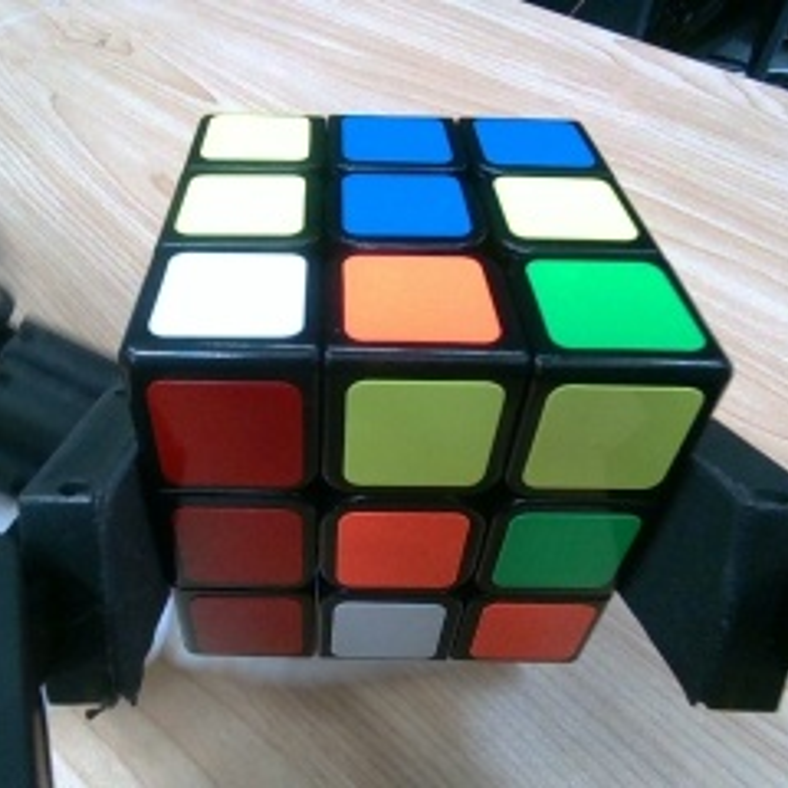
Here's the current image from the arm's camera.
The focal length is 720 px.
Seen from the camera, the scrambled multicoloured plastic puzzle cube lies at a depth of 59 mm.
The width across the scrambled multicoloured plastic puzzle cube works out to 50 mm.
